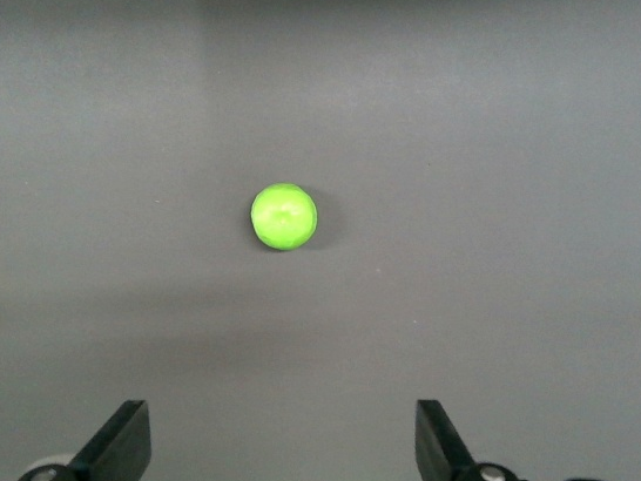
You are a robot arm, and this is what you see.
Along the viewing direction, how far away is the apple at pixel (283,216), in cm?
51.1

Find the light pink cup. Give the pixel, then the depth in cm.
not in view

What's the distance between the surface at (162,150) and the surface at (608,386), in cm?
67.5

